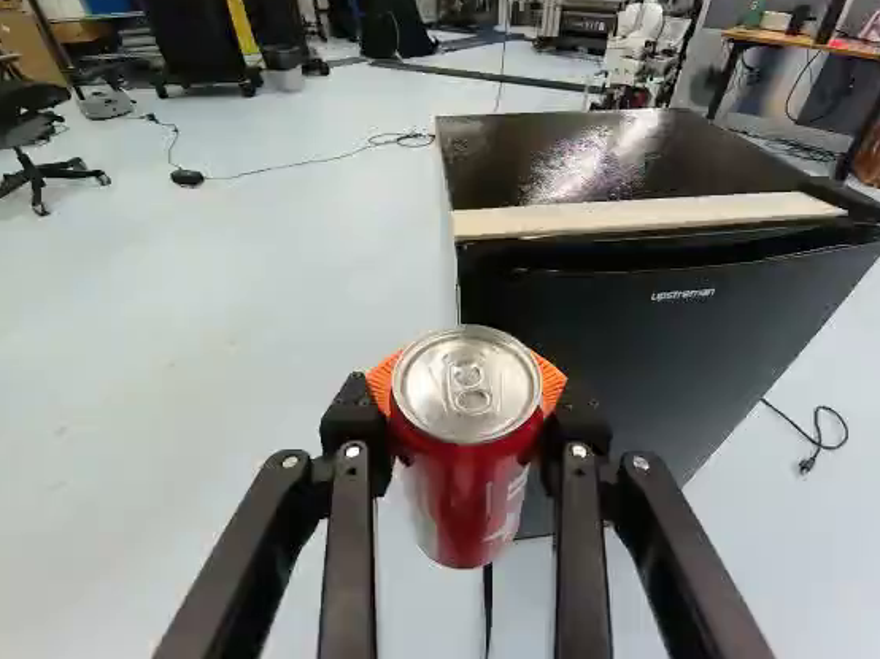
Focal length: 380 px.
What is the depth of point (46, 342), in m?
1.30
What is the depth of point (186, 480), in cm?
95.5
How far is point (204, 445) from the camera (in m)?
1.03
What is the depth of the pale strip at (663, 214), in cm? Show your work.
True size ≈ 42.7 cm
Opposite edges: (452, 226), (833, 205)
Size in the image = √((833 - 452)² + (226 - 205)²) = 382 px
Depth = focal length · true size / size in the image = 380 · 42.7 / 382 = 42.5 cm
